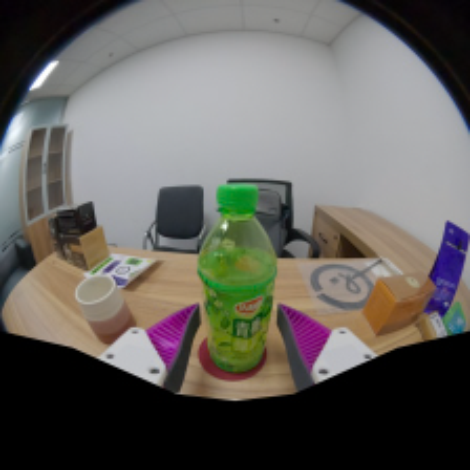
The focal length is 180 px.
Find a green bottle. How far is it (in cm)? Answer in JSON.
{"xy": [238, 284], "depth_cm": 11.9}
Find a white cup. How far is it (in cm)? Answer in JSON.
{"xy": [101, 307], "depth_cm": 16.7}
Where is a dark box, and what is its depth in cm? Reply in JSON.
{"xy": [80, 231], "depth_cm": 32.4}
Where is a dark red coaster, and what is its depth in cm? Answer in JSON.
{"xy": [208, 361], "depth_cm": 18.4}
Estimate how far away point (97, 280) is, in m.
0.212
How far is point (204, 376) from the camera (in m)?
0.164
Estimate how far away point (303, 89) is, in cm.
111.0
